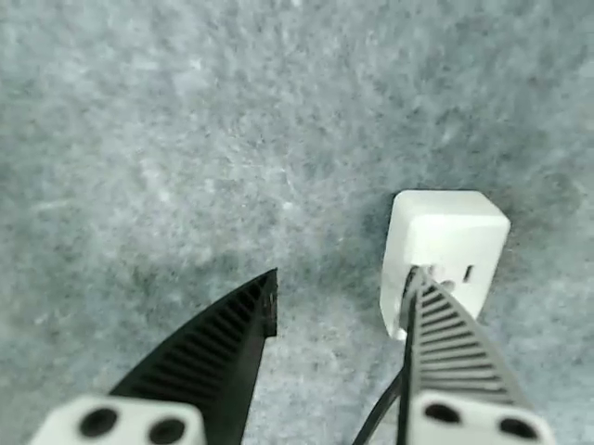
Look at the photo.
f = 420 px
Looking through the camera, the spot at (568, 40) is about 11.3 centimeters away.
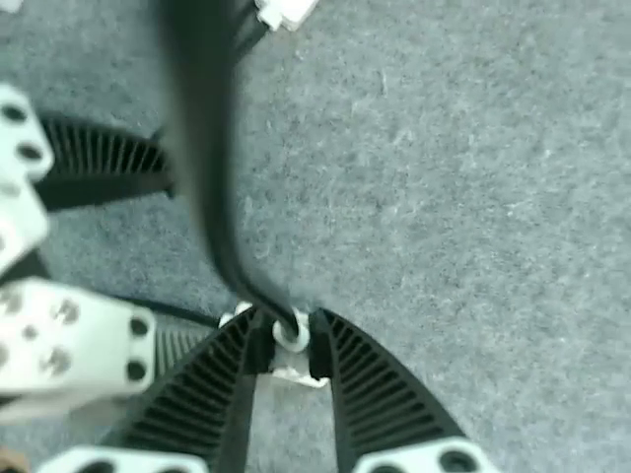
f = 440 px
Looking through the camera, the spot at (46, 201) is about 12.5 centimeters away.
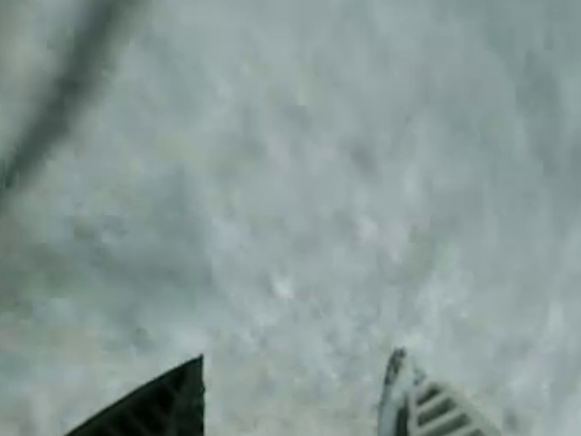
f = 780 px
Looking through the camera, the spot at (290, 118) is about 14.7 centimeters away.
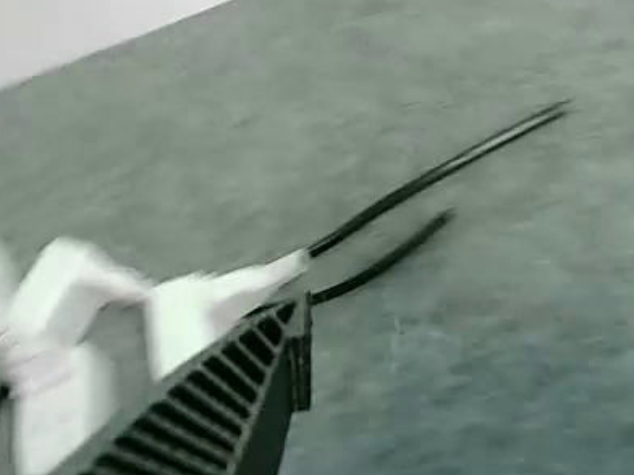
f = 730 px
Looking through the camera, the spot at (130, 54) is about 45.8 centimeters away.
